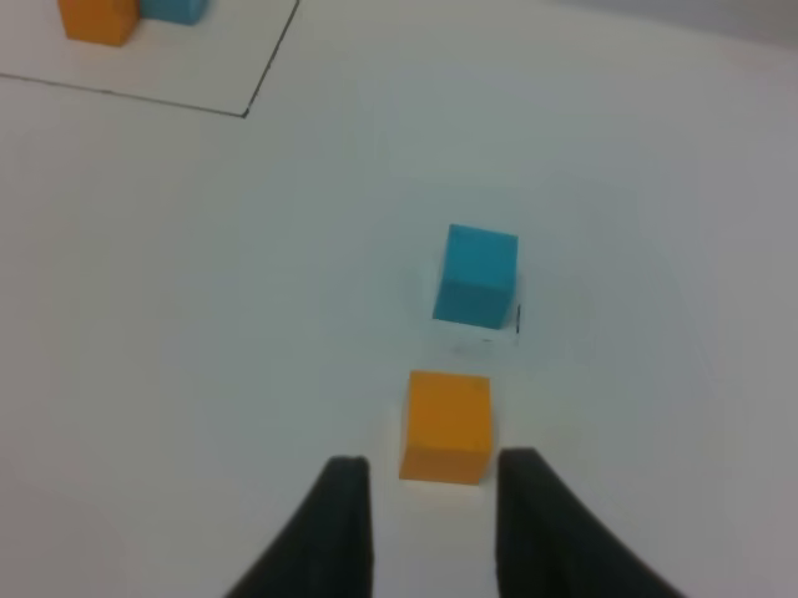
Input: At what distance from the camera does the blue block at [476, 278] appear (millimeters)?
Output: Looks like 411 millimeters.
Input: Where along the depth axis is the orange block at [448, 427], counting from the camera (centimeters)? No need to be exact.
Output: Its depth is about 35 centimeters.
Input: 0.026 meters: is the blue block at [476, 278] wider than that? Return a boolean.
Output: true
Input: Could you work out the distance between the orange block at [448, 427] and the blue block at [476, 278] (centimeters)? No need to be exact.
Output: Around 10 centimeters, point to point.
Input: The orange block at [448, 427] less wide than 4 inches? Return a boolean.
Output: true
